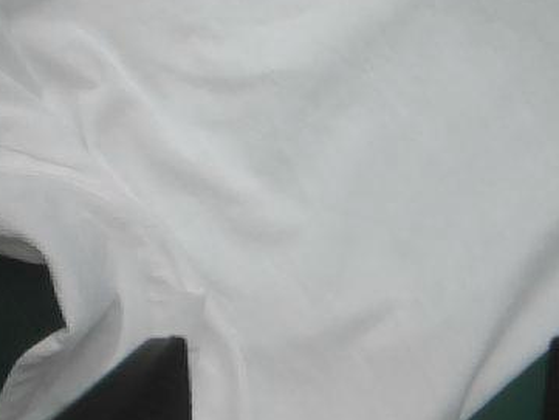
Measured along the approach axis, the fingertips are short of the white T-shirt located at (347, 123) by 23.5 centimetres.
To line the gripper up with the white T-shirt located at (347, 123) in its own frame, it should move 0.8 centimetres to the left and 2.3 centimetres down.
